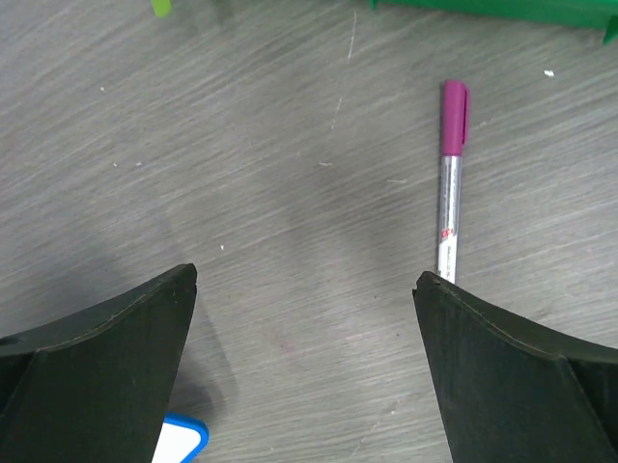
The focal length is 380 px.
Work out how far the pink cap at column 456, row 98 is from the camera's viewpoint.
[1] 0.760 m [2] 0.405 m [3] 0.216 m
3
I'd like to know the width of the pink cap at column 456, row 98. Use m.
0.014 m
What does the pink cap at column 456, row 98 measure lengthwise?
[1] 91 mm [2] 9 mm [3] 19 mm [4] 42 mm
4
